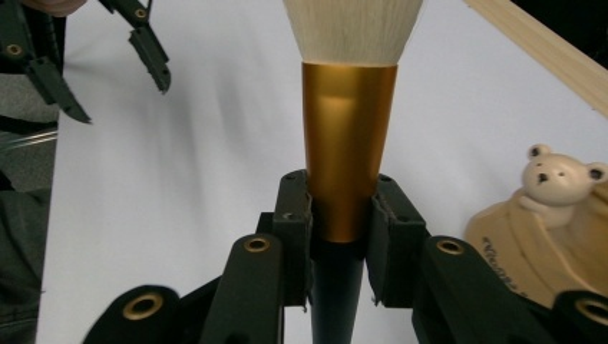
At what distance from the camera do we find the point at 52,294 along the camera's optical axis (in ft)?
0.727

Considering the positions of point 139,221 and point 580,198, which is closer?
point 580,198

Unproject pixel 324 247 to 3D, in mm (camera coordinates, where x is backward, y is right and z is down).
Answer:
(-87, 6, 21)

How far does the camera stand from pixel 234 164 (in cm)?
27.7

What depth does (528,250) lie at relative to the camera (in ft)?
0.524

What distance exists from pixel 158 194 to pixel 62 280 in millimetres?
89

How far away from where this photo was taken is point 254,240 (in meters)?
0.069

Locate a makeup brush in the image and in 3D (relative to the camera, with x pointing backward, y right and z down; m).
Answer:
(347, 144), at (-0.073, 0.010, -0.006)

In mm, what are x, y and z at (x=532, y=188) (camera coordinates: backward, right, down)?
(-152, 113, 8)

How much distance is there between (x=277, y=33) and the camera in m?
0.381

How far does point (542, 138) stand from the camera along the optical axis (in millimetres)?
284

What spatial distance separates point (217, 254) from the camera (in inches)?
9.19

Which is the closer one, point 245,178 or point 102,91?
point 245,178

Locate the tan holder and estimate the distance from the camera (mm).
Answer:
(552, 215), 157 mm

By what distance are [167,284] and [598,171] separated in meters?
0.260

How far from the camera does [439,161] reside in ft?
0.895

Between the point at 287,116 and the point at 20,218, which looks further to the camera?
the point at 20,218

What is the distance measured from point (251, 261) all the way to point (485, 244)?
0.592ft

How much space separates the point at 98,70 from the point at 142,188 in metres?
0.185
